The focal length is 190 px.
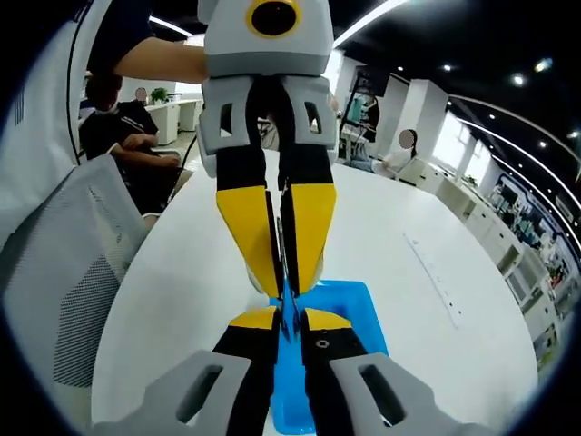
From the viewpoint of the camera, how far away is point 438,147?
3294 millimetres

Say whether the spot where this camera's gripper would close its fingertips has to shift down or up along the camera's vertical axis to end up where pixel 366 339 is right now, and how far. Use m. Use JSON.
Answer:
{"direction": "down", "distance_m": 0.079}

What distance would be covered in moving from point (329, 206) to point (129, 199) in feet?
1.065

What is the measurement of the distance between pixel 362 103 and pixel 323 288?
197.7 centimetres

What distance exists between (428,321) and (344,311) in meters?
0.178

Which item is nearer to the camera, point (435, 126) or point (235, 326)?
point (235, 326)

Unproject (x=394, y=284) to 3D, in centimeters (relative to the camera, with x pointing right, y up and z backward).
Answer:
(19.0, -11.6, -30.7)

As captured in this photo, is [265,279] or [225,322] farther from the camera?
[225,322]

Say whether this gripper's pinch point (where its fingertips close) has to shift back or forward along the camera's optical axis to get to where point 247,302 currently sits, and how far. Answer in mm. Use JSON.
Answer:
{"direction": "forward", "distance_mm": 104}

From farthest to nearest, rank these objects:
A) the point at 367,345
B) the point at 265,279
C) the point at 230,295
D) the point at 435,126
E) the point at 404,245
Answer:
the point at 435,126 → the point at 404,245 → the point at 230,295 → the point at 367,345 → the point at 265,279

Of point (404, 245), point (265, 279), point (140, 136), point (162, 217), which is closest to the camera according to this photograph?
point (265, 279)

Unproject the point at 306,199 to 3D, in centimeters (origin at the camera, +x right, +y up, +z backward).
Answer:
(0.6, 1.0, -8.4)

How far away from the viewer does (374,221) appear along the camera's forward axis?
0.475 meters

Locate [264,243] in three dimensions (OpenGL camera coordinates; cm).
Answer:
(-1.1, -0.9, -7.9)

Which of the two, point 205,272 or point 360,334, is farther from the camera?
point 205,272

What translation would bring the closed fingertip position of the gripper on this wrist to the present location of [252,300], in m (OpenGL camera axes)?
(-0.056, -0.040, -0.109)

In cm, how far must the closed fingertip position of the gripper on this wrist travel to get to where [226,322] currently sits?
12.7

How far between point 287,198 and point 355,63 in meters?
4.807

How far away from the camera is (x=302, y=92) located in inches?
3.89

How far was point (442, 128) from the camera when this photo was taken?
2992mm

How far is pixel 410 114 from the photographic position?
309.5 cm

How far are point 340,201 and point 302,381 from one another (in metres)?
0.448

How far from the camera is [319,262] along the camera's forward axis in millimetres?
82

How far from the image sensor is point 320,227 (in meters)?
0.083

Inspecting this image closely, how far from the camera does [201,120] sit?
0.085 meters

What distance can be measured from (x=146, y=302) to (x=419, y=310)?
43.3cm

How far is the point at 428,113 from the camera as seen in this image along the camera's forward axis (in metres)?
2.782
